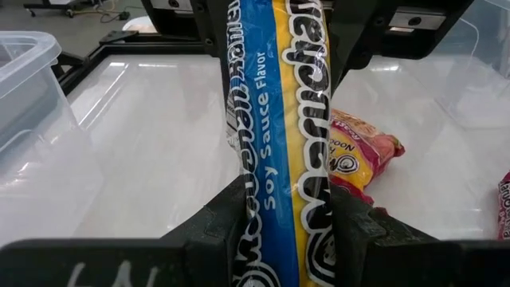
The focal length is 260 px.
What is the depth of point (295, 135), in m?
0.078
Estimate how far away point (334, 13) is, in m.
0.126
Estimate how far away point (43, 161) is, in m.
0.202
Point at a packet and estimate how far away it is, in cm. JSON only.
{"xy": [276, 32], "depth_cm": 8.6}
